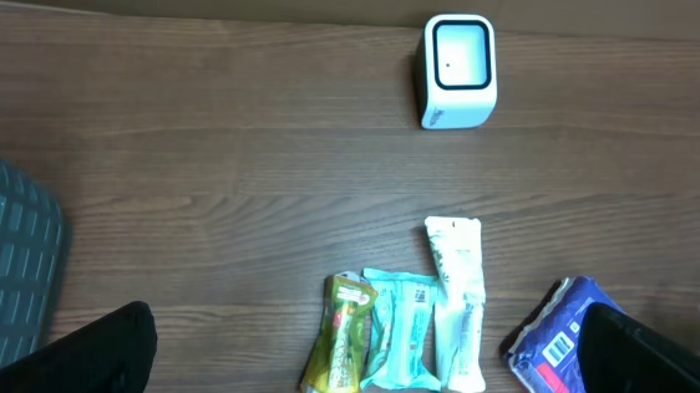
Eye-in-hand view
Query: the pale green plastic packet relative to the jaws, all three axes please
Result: Right: 0.039 meters, down: 0.277 meters, forward: 0.209 meters
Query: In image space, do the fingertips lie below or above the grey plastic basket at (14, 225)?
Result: Below
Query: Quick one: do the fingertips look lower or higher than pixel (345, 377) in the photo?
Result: Higher
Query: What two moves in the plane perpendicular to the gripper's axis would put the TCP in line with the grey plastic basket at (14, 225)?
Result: Left: 0.288 meters, down: 0.106 meters
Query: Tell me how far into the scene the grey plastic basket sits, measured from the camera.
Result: 0.332 meters
